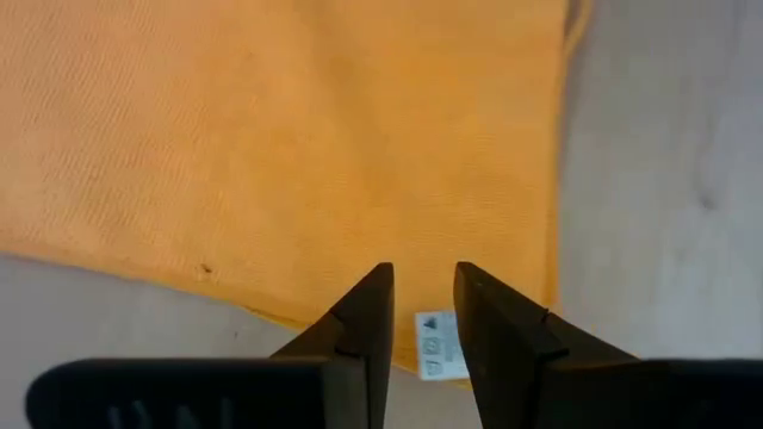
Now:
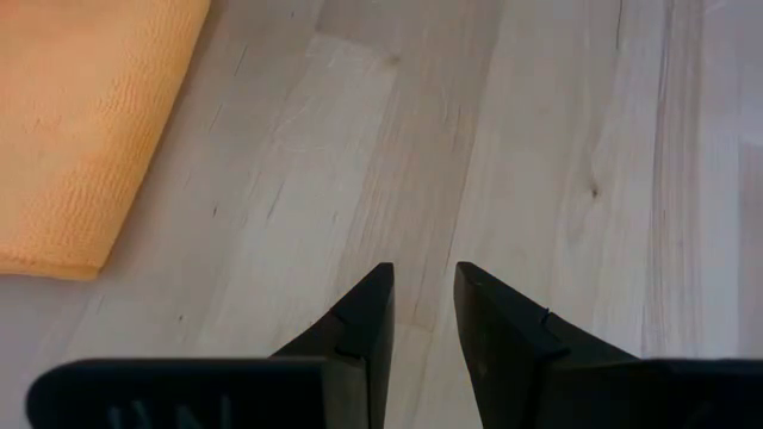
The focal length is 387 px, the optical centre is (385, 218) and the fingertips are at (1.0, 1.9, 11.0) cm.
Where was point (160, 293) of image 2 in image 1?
[209, 303]
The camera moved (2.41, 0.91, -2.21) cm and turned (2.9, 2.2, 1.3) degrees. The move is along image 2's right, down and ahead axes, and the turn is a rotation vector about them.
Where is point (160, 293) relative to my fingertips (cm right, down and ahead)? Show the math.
Same point in image 1: (209, 303)
Lens distortion: small
Without the rotation = (209, 303) rotated by (-2.9, -2.2, -1.3) degrees = (191, 330)
Disparity in y = 330 - 293 = 37 px
Pixels from centre = 330 - 218 = 112 px
Depth = (focal length * move down - pixels from centre * move ahead) / disparity = (387 * 0.91 - 112 * (-2.21)) / 37 = (352.17 - (-247.52)) / 37 = 599.69 / 37 = 16.2 cm
Right of the camera = (x - centre x) * depth / focal length = (160 - 385) * 16.2 / 387 = -9.4 cm
Down from the camera = (y - centre y) * depth / focal length = (293 - 218) * 16.2 / 387 = 3.1 cm
Offset = (right, down, depth) - fingertips = (-9.4, 3.1, 16.2) - (1.0, 1.9, 11.0) = (-10.4, 1.2, 5.2) cm
Between the fingers? no
